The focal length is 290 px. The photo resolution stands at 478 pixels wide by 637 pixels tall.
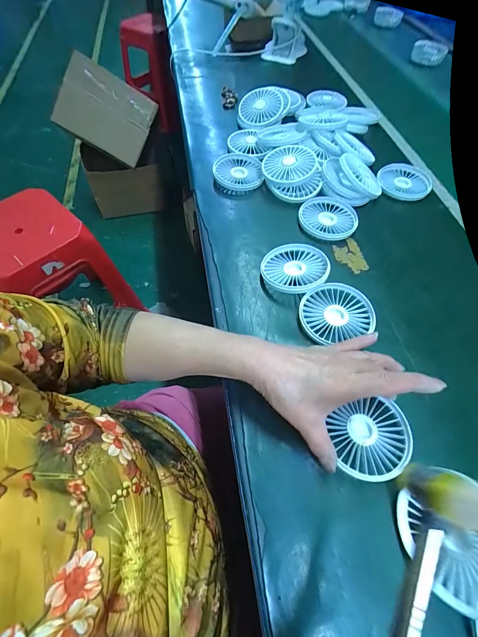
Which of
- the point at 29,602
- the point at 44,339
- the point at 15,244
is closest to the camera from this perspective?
the point at 29,602

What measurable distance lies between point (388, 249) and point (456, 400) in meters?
0.23

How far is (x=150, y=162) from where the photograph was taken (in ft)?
4.24

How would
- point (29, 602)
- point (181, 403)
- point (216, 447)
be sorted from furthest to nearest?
1. point (181, 403)
2. point (216, 447)
3. point (29, 602)

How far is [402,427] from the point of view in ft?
0.95

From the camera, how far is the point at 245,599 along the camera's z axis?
0.38 meters

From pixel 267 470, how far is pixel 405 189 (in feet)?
1.65

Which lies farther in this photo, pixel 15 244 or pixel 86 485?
pixel 15 244

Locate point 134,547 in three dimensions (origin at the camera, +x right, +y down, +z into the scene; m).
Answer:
(-0.065, 0.143, 0.180)

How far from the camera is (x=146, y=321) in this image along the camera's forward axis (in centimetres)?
30.2

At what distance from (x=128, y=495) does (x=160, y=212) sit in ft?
4.83

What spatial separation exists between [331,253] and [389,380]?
24.0 cm

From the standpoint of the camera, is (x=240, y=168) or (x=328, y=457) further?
(x=240, y=168)

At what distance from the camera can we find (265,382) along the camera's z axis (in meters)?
0.25

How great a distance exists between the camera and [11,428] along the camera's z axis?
0.15 m

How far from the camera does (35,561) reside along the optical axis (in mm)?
138

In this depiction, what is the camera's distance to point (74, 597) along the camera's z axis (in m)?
0.14

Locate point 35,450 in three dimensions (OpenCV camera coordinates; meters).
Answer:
(-0.114, 0.074, 0.162)

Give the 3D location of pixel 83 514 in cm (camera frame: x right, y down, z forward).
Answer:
(-8.6, 10.9, 16.1)

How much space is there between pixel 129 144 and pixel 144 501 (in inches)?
44.81

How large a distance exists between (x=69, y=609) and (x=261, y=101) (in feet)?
2.44

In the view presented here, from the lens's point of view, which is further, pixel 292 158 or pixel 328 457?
pixel 292 158

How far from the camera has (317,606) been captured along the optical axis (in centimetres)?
23.3
